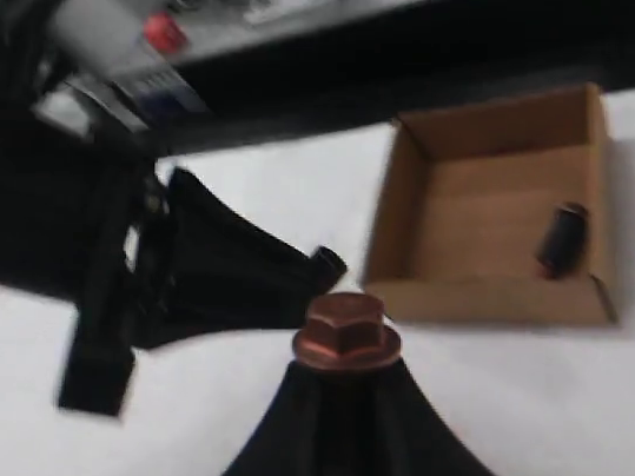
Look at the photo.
In this image, the depth of the copper bolt at (x=346, y=326) is roughly 0.100 metres.
Seen from the camera, the spot at pixel (x=357, y=372) lies at a depth of 0.099 metres.
Of the two, the spot at pixel (x=608, y=409) and the spot at pixel (x=288, y=427), the one nearest the camera is the spot at pixel (x=288, y=427).
Between the spot at pixel (x=432, y=249) and the spot at pixel (x=377, y=444), the one more in the foreground is the spot at pixel (x=377, y=444).
The spot at pixel (x=563, y=144) has a depth from the camera of 0.387 metres.
